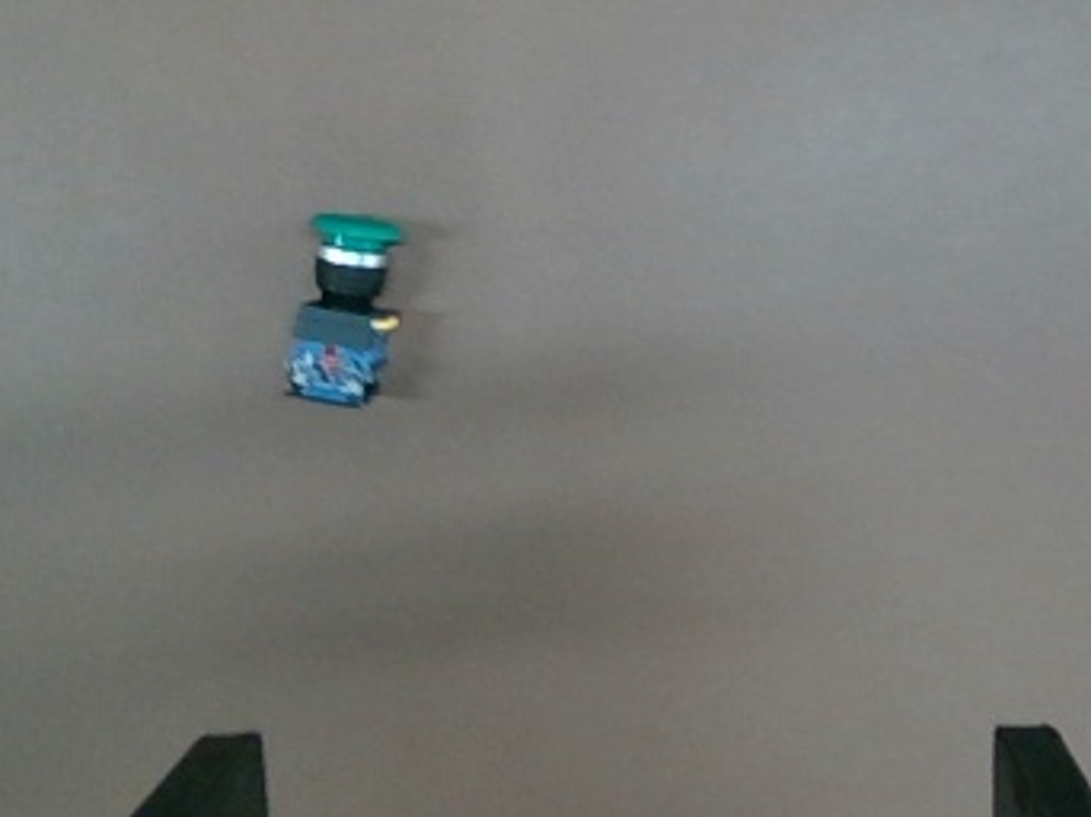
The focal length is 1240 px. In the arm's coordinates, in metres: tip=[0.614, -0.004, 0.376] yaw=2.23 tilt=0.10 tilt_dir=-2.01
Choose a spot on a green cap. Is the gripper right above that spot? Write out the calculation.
Green cap: at (355, 231)
Where the gripper would land: (718, 406)
Offset right in the image ~ -0.151 m
Offset up in the image ~ 0.079 m
Image right, in the arm's axes = (cos(yaw), sin(yaw)) = (cos(2.23), sin(2.23)) = (-0.612, 0.790)
Image up, in the arm's axes = (-sin(yaw), cos(yaw)) = (-0.790, -0.612)
Move = offset right * image right + offset up * image up = -0.151 * (-0.612, 0.790) + 0.079 * (-0.790, -0.612) = (0.030, -0.168) m
New position = tip + move = (0.614, -0.004) + (0.030, -0.168) = (0.644, -0.172) m
Length of the move = sqrt(0.030**2 + (-0.168)**2) = 0.171 m
Lined up (within 0.02 m)? 0.171 >= 0.02, so no
